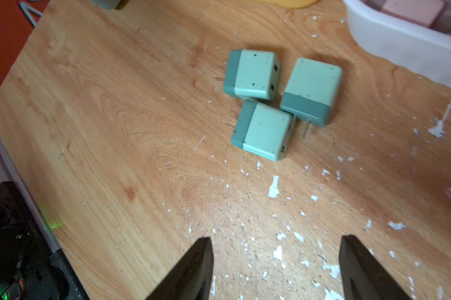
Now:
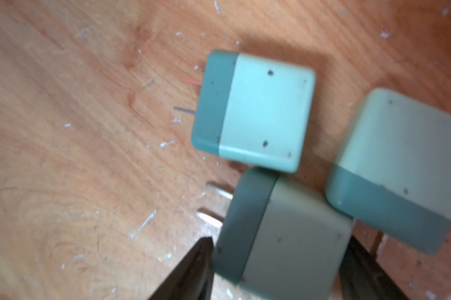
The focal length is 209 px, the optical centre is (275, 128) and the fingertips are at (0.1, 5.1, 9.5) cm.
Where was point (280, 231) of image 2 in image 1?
[259, 120]
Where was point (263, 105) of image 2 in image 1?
[252, 68]
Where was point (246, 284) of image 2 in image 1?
[246, 144]
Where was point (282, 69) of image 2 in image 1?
[260, 53]
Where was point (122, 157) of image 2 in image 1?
[190, 110]
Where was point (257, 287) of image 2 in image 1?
[250, 144]
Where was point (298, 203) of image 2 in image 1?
[267, 108]
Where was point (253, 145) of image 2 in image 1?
[248, 85]
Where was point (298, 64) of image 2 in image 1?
[268, 51]
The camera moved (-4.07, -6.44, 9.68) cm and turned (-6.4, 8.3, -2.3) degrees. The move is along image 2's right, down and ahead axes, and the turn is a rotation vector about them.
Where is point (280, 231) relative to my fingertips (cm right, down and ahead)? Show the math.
Match in image 1: (259, 120)
Lens distortion: small
With the camera's turn undone = (259, 120) rotated by (6.4, -8.3, 2.3) degrees = (228, 95)
Shift in y = 95 - 231 = -136 px
Pixels from centre = 95 - 128 = -33 px
Depth = (focal length * move down - pixels from centre * move ahead) / shift = (209 * (-6.44) - (-33) * 9.68) / (-136) = (-1345.96 - (-319.44)) / (-136) = -1026.52 / (-136) = 7.5 cm
Right of the camera ≈ 0.2 cm
Down from the camera ≈ 3.5 cm
From the fingertips = (right, down, depth) - fingertips = (0.2, 3.5, 7.5) - (0.1, 5.1, 9.5) = (0.1, -1.6, -2.0) cm
Between the fingers? no
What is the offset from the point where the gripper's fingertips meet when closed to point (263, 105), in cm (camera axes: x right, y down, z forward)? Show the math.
Match in image 1: (252, 68)
Lens distortion: small, but non-square pixels can throw off triangulation
Depth ≈ 8.2 cm
Right of the camera = (x - centre x) * depth / focal length = (263 - 275) * 8.2 / 209 = -0.5 cm
Down from the camera = (y - centre y) * depth / focal length = (105 - 128) * 8.2 / 209 = -0.9 cm
From the fingertips = (right, down, depth) - fingertips = (-0.5, -0.9, 8.2) - (0.1, 5.1, 9.5) = (-0.6, -6.0, -1.3) cm
Between the fingers? no
